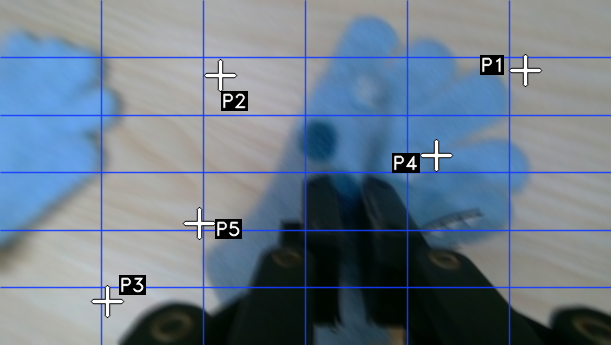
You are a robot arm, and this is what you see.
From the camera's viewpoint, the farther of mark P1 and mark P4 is mark P1.
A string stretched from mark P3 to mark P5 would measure 2.1in.
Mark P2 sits 6.6in from the camera.
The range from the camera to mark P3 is 6.1in.
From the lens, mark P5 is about 6.2in away.
